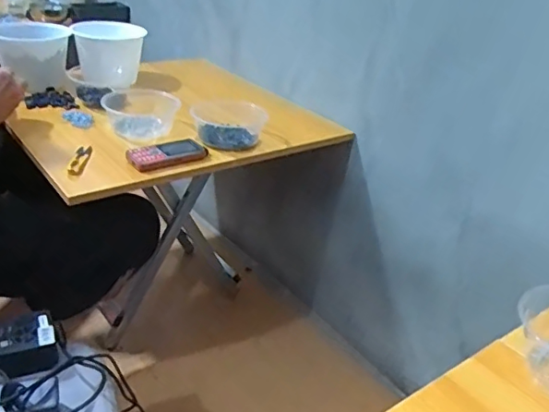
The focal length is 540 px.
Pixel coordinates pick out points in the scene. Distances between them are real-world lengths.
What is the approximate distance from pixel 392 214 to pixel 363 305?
227 mm

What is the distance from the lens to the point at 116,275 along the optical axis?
0.949m

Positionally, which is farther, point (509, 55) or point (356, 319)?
point (356, 319)

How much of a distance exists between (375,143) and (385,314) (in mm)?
347

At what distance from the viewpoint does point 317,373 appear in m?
1.168

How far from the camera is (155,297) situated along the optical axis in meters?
1.400

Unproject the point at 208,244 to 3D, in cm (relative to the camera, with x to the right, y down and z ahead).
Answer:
(-17.6, 10.3, 145.3)

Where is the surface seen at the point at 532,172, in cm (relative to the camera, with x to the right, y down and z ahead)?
(38.0, -5.0, 83.0)

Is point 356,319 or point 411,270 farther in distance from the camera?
point 356,319

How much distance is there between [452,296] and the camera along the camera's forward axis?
97.4 centimetres

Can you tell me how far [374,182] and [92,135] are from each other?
53.9 centimetres

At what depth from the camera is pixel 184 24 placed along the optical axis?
143.4 cm

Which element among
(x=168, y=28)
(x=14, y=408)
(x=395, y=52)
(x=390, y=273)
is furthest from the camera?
(x=168, y=28)

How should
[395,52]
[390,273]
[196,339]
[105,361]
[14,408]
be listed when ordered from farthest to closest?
[196,339] > [390,273] > [395,52] > [105,361] > [14,408]

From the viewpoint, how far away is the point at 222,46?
136.3cm

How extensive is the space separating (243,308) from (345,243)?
1.056ft

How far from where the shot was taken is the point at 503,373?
0.551 meters

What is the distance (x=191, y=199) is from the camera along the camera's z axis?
1.116 meters

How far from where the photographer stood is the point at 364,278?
1.152 m

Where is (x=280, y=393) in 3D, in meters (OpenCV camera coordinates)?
(0.013, 0.385, 1.126)

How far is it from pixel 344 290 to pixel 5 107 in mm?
772

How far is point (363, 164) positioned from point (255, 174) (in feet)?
1.134

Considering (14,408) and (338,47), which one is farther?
(338,47)
